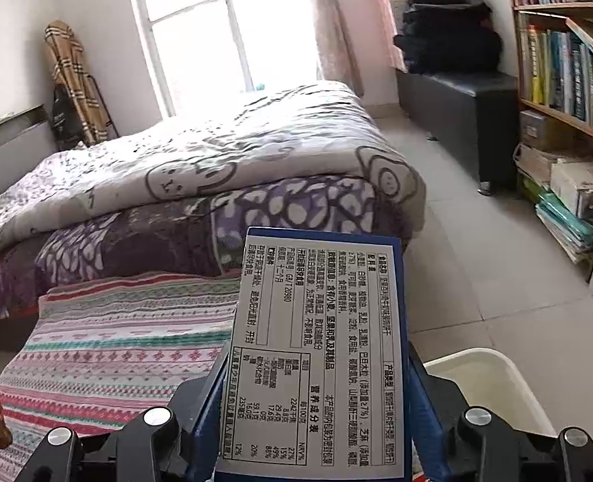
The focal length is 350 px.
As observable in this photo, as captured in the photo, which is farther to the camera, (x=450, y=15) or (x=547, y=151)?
(x=450, y=15)

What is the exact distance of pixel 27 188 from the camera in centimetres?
140.3

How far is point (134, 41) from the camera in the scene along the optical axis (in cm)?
221.9

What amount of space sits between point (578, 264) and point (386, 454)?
0.973m

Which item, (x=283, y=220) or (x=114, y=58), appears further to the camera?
(x=114, y=58)

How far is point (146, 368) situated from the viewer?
0.416 m

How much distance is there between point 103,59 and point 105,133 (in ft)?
2.137

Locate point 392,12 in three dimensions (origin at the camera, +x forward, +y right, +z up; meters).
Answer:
(1.560, 0.498, 1.271)

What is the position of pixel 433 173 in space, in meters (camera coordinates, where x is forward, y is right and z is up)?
(1.361, 0.569, 0.288)

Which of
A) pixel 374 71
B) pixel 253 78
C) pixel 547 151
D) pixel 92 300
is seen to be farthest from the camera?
pixel 253 78

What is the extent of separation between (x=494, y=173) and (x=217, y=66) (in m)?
2.173

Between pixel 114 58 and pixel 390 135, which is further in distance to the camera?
pixel 114 58

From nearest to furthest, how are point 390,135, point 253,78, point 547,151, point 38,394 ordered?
point 38,394, point 547,151, point 390,135, point 253,78

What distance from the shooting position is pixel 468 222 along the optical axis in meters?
1.005

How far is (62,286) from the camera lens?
2.202 ft

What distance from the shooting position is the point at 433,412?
0.074 metres

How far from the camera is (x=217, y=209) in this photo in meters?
0.601

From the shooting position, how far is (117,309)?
1.785 feet

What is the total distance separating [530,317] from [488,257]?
244mm

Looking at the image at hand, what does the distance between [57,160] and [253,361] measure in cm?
223.5

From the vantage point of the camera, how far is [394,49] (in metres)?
1.822

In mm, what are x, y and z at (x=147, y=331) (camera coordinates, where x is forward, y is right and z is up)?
(477, -226, -132)

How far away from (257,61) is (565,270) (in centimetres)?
240.3
